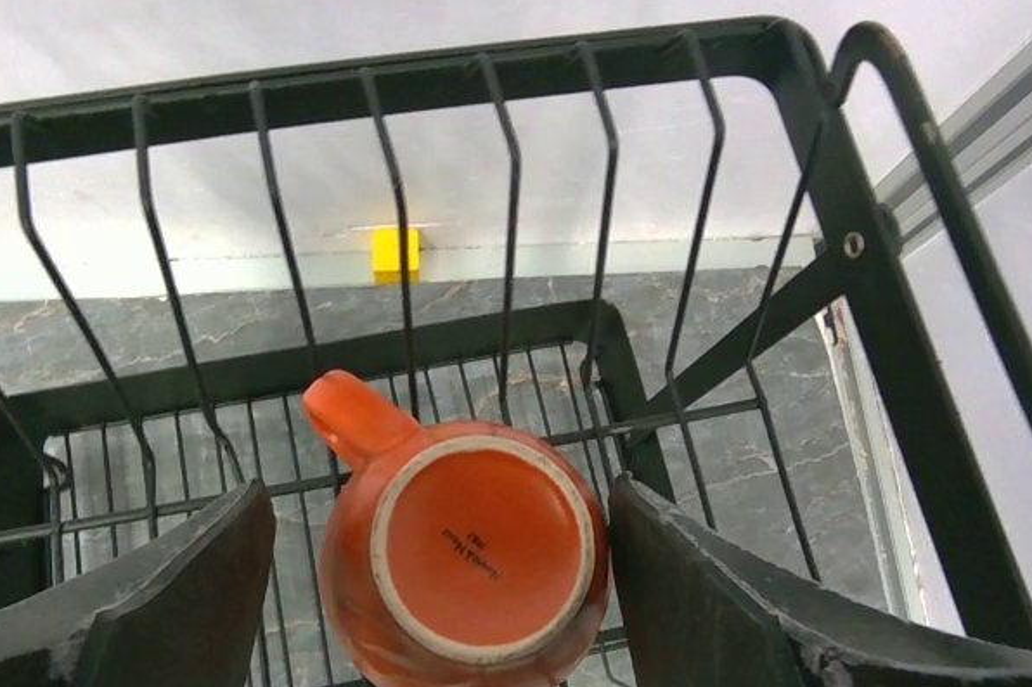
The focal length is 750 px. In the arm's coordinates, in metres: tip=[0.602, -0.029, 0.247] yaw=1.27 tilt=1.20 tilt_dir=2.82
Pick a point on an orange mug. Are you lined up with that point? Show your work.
Orange mug: at (468, 540)
Going straight down, the gripper lands at: (438, 496)
Gap right in the image ~ 0.004 m
Gap up in the image ~ -0.012 m
Image right, in the arm's axes = (cos(yaw), sin(yaw)) = (cos(1.27), sin(1.27)) = (0.296, 0.955)
Image up, in the arm's axes = (-sin(yaw), cos(yaw)) = (-0.955, 0.296)
Move = gap right * image right + gap up * image up = 0.004 * (0.296, 0.955) + (-0.012) * (-0.955, 0.296) = (0.013, 0.000) m
Goal = tip + move = (0.602, -0.029) + (0.013, 0.000) = (0.615, -0.029) m
Distance to move = sqrt(0.013**2 + 0.000**2) = 0.013 m
Lined up (within 0.02 m)? 0.013 < 0.02, so yes
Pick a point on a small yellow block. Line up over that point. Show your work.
Small yellow block: at (381, 253)
Going straight down, the gripper lands at: (438, 496)
Gap right in the image ~ -0.022 m
Gap up in the image ~ 0.182 m
Image right, in the arm's axes = (cos(yaw), sin(yaw)) = (cos(1.27), sin(1.27)) = (0.296, 0.955)
Image up, in the arm's axes = (-sin(yaw), cos(yaw)) = (-0.955, 0.296)
Move = gap right * image right + gap up * image up = -0.022 * (0.296, 0.955) + 0.182 * (-0.955, 0.296) = (-0.180, 0.033) m
Goal = tip + move = (0.602, -0.029) + (-0.180, 0.033) = (0.422, 0.004) m
Distance to move = sqrt((-0.180)**2 + 0.033**2) = 0.183 m
Already lined up (within 0.02 m)? 0.183 >= 0.02, so no
